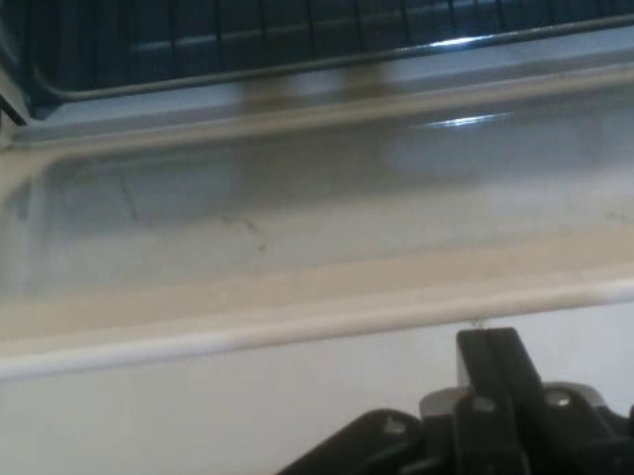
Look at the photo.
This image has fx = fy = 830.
<question>So how far away from us is pixel x=552, y=3 in this picture?
A. 43.0 cm B. 81.8 cm C. 155.4 cm</question>
<answer>A. 43.0 cm</answer>
<question>So how far away from us is pixel x=610, y=106 in this picture?
A. 42.7 cm B. 28.2 cm</question>
<answer>A. 42.7 cm</answer>
<question>how far away is pixel x=403, y=140 from the camera in this shot
A. 43.1 cm B. 75.2 cm</question>
<answer>A. 43.1 cm</answer>
<question>Calculate the distance from pixel x=289, y=396 to pixel x=171, y=474.
A. 6.6 cm B. 3.4 cm C. 12.9 cm D. 25.0 cm</question>
<answer>A. 6.6 cm</answer>
<question>If I'm looking through this camera, how far away is pixel x=289, y=396?
A. 19.2 cm B. 27.9 cm C. 40.4 cm</question>
<answer>C. 40.4 cm</answer>
<question>Tell me how far into the scene pixel x=102, y=23 sits, measured from the camera.
A. 30.8 cm B. 44.9 cm C. 14.5 cm D. 21.1 cm</question>
<answer>B. 44.9 cm</answer>
<question>Given 60 cm, is pixel x=171, y=474 nearer the camera than that?
A. No B. Yes</question>
<answer>B. Yes</answer>
<question>Please compute the straight-line distance between pixel x=102, y=23 and pixel x=610, y=106.
A. 39.3 cm B. 12.9 cm C. 27.1 cm D. 18.7 cm</question>
<answer>C. 27.1 cm</answer>
